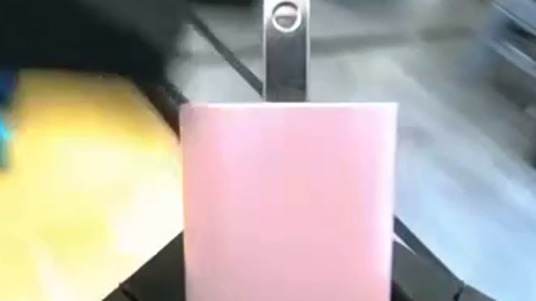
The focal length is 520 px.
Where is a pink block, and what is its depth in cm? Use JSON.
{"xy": [287, 255], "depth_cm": 6.3}
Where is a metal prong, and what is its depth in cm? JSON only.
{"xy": [284, 31], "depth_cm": 7.8}
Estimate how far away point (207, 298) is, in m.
0.067
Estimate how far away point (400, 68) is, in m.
2.816
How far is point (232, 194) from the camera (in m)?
0.062
